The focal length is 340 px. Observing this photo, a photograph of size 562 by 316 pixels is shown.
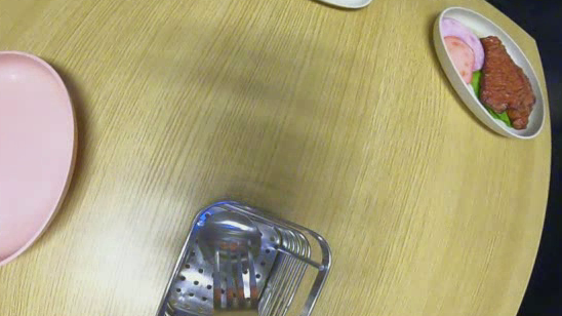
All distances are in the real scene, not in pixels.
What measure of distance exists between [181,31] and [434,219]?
0.984 feet

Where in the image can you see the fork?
(236, 302)

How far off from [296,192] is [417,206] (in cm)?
11.8

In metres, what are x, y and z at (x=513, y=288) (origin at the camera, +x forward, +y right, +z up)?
(0.309, 0.293, -0.154)

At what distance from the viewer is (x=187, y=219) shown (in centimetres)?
23.9

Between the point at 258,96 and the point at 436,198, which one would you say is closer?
the point at 258,96

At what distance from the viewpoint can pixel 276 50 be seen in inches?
11.37

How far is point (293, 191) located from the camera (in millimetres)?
263

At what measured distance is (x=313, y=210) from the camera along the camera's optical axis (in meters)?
0.263

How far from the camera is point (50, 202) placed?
0.205m

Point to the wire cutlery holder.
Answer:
[282, 305]

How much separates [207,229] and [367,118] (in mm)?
177

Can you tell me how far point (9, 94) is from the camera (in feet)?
0.711

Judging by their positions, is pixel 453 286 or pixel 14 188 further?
pixel 453 286

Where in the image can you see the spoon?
[231, 242]

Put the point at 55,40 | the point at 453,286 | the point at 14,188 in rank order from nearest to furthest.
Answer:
the point at 14,188
the point at 55,40
the point at 453,286

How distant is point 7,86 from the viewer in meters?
0.217

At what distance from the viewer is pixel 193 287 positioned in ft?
0.719

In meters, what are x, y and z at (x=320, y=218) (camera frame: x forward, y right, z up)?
(0.263, 0.032, -0.054)

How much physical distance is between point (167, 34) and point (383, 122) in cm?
20.9
